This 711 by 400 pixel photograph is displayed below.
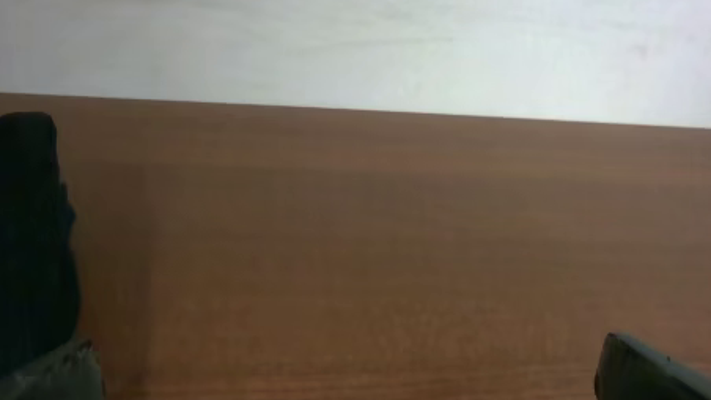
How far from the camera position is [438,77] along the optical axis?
2.001ft

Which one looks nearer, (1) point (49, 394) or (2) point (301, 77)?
(1) point (49, 394)

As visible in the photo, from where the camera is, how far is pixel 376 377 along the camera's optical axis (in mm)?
300

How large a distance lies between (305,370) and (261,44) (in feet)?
1.305

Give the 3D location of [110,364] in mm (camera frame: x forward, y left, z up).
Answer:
(291, 139, -93)

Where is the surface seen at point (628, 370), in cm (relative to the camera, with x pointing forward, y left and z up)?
(8.6, -4.6, -2.9)

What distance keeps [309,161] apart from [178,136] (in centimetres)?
14.2

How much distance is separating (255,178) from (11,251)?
0.225m

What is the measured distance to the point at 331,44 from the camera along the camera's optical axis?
0.581 metres

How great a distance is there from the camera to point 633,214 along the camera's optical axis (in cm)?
47.6

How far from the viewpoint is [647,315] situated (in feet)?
1.190

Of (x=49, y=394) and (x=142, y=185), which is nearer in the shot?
(x=49, y=394)

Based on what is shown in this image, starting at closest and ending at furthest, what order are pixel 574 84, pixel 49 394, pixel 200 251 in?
pixel 49 394 → pixel 200 251 → pixel 574 84

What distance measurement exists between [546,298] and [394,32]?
13.69 inches

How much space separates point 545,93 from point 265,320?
470 millimetres

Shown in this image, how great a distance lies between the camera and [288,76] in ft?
1.957

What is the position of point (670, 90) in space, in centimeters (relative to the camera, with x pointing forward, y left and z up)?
(63.9, -40.0, 13.9)

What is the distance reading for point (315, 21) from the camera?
1.856 ft

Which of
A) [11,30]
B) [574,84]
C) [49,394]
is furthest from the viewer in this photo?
[574,84]

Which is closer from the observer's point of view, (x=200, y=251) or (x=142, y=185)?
(x=200, y=251)

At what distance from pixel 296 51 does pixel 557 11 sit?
0.304 meters

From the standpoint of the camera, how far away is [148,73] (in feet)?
1.915

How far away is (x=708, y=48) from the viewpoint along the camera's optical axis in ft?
2.008
